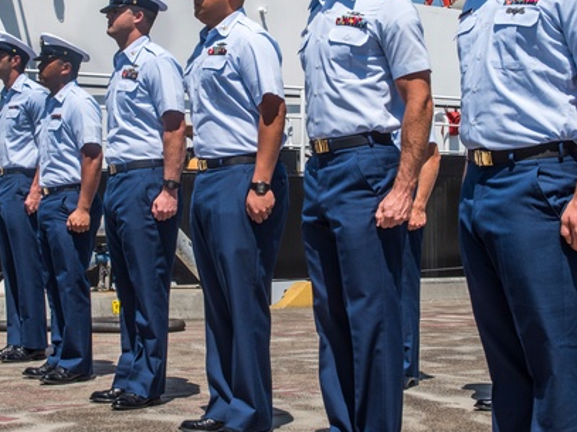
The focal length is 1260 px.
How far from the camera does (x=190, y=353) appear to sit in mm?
8180

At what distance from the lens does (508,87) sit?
3581mm

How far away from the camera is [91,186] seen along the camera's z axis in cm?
683

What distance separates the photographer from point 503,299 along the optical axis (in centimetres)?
365

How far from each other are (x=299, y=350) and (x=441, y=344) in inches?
41.5

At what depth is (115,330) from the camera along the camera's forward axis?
30.5 feet

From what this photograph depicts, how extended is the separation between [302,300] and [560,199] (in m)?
8.45

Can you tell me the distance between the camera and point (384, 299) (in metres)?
4.34

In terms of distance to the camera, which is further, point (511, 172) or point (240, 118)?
point (240, 118)

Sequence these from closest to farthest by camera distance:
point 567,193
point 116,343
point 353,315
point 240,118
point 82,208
point 567,193 → point 353,315 → point 240,118 → point 82,208 → point 116,343

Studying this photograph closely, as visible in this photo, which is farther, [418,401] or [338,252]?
[418,401]

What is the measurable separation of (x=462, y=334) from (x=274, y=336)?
4.53ft

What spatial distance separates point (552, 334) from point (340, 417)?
110 centimetres

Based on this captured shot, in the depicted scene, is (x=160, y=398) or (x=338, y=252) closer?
(x=338, y=252)

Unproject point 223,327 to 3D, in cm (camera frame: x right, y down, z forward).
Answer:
(-27, 46, 528)

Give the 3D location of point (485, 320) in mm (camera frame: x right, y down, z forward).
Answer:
(571, 302, 3689)

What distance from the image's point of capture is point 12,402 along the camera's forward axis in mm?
5947

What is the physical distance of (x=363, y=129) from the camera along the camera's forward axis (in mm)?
4377

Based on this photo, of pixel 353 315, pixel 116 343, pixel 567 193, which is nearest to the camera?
pixel 567 193

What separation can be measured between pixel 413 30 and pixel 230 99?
1.10m

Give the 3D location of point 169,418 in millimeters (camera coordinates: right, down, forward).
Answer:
(-520, 879, 5545)

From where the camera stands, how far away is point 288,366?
742 cm

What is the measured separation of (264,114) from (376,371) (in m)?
1.31
